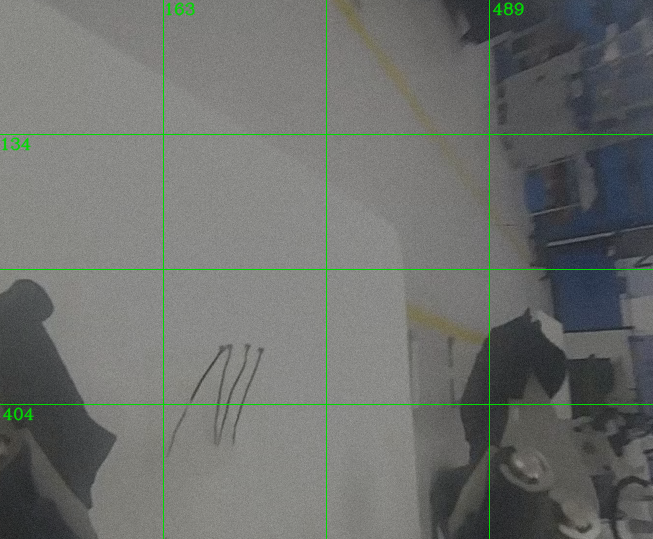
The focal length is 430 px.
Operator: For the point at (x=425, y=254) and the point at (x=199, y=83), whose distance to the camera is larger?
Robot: The point at (x=425, y=254).
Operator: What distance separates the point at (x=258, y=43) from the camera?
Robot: ~1.75 m.
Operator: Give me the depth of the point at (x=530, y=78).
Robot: ~5.42 m.
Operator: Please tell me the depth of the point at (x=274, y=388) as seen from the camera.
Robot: ~0.45 m.
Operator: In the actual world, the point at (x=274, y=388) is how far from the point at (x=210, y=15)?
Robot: ~1.50 m.
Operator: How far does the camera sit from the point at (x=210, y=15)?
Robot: ~1.53 m.
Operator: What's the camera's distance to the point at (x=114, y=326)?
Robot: ~0.30 m.
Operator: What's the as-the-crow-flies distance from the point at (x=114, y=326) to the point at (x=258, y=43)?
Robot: ~1.70 m.
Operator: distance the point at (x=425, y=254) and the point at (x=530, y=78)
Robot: ~3.54 m.
